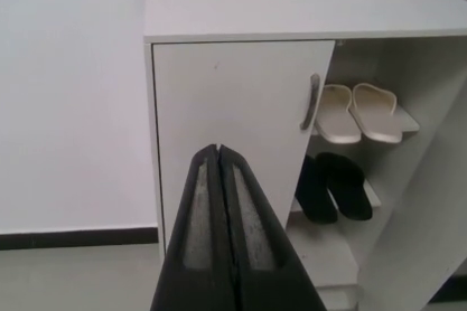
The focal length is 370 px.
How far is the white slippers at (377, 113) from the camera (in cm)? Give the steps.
Actual size ≈ 11.1 cm
Opposite edges: (352, 105), (406, 123)
Size in the image = sqrt((406 - 352)^2 + (123 - 105)^2) = 57 px
Distance from the camera = focal length * actual size / size in the image = 370 * 11.1 / 57 = 72.1 cm
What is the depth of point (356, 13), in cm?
53.5
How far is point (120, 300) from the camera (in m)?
1.050
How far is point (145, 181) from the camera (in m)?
1.021
